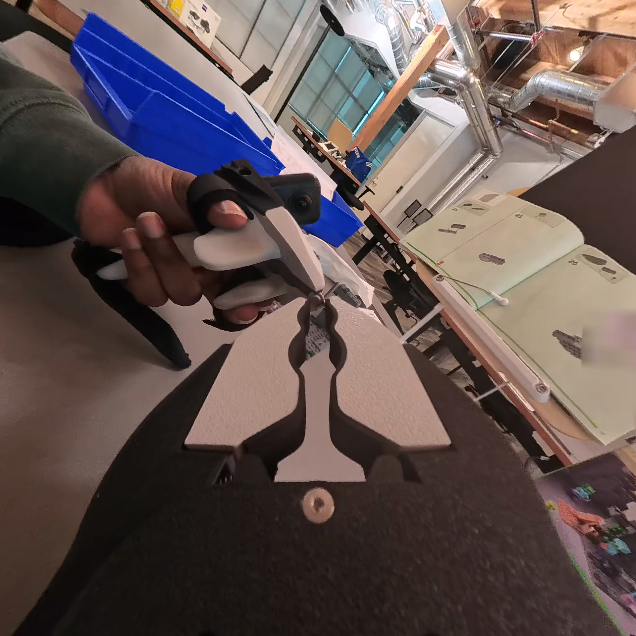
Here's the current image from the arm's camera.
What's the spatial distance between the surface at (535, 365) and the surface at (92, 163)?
Looks like 465 mm.
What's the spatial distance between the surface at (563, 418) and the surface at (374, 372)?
Looks like 370 mm.
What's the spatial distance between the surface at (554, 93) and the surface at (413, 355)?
Looks like 4388 mm.
